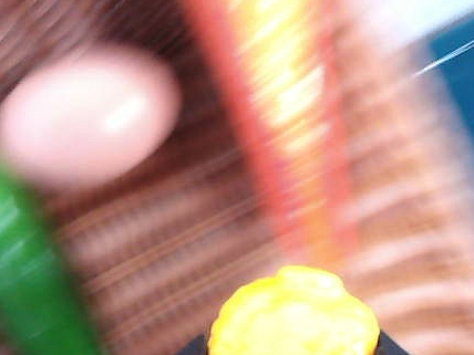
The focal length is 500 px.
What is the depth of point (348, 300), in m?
0.108
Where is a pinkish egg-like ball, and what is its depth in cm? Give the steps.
Location: (96, 110)
Endpoints: (61, 59), (111, 179)
Size in pixels = √((111 − 61)² + (179 − 59)²) = 130 px
True size ≈ 4.6 cm
Distance from the camera = focal length × true size ÷ size in pixels = 500 × 4.6 ÷ 130 = 17.7 cm
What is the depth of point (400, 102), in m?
0.175
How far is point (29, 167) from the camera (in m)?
0.185
